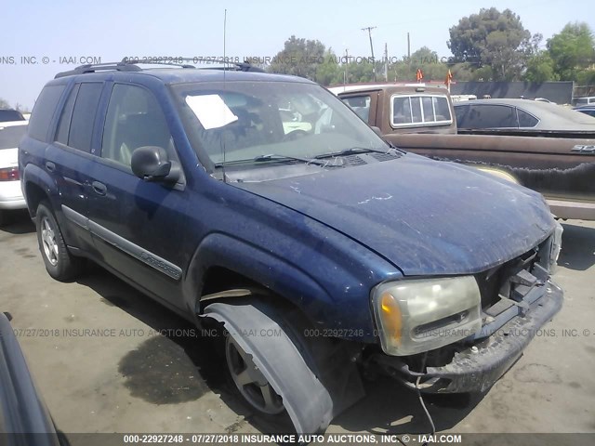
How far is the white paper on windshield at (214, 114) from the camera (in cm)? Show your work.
Endpoints: (185, 97), (237, 119)
Physical span ~ 34.6 cm
Apparent span = sqrt((237 - 185)**2 + (119 - 97)**2) = 56 px
Focal length ~ 520 px
Distance from the camera = focal length * physical span / apparent span = 520 * 34.6 / 56 = 321.3 cm
